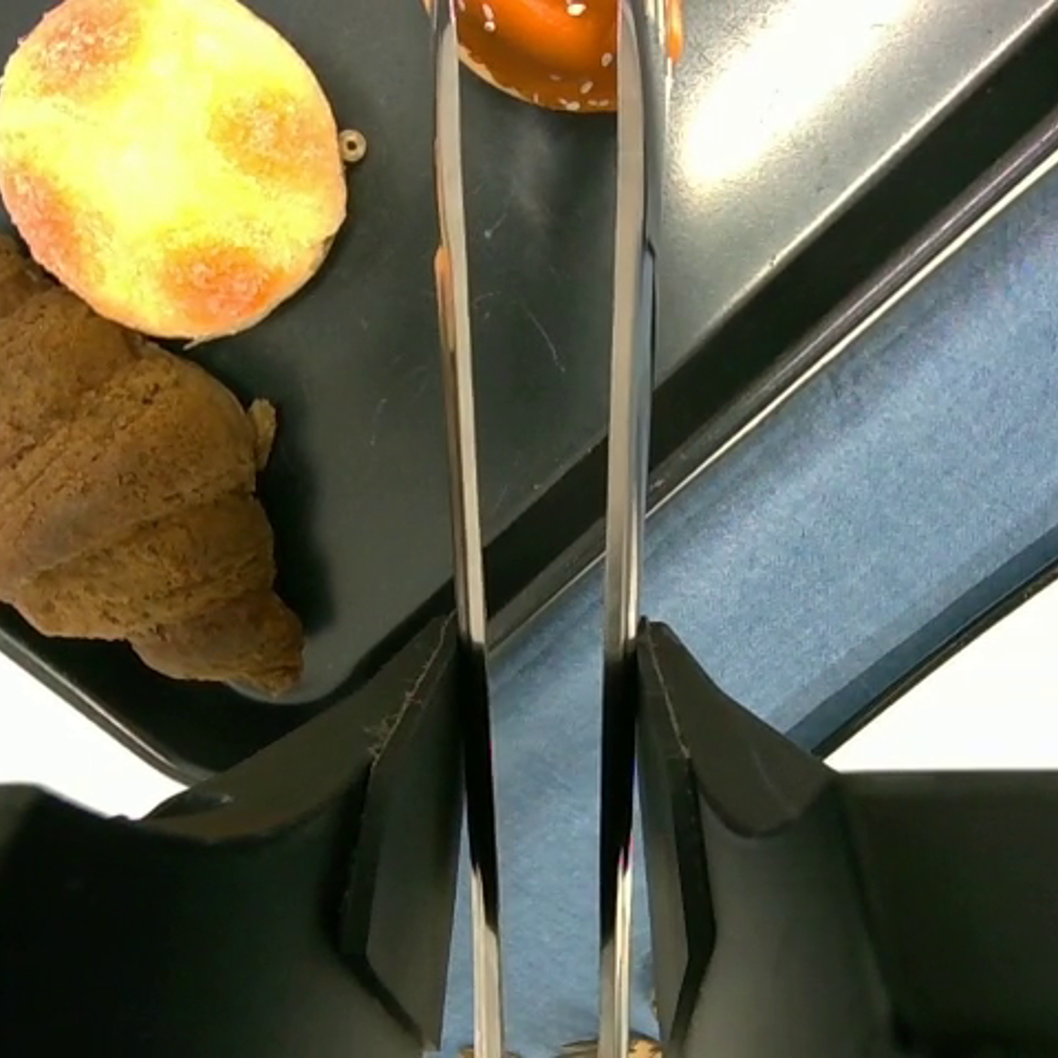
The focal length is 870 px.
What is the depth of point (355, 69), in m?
0.18
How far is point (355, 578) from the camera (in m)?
0.22
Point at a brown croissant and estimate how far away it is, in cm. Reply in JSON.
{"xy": [84, 468], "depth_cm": 16.6}
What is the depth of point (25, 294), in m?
0.18
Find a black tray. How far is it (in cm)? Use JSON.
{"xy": [825, 153], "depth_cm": 18.2}
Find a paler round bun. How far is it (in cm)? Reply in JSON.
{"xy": [168, 155], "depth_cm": 15.4}
